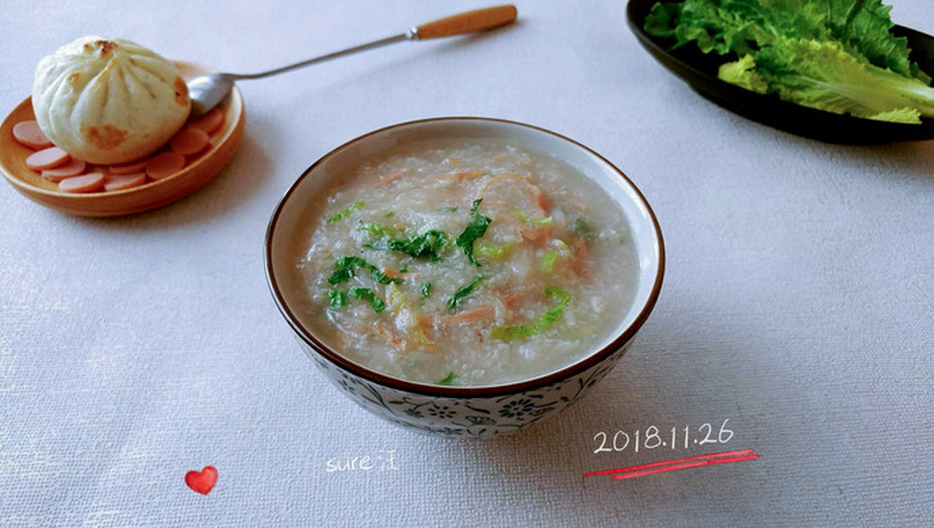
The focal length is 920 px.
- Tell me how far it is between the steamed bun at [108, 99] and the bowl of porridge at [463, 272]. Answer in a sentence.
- It's about 20.5 centimeters.
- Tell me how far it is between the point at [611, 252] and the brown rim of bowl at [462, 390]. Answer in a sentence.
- It's about 9.7 centimeters.
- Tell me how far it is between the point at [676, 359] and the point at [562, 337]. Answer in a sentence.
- It's about 7.2 centimeters.
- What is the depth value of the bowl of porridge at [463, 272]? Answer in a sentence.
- The depth is 32.4 centimeters.
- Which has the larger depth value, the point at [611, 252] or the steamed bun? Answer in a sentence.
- The steamed bun is the more distant one.
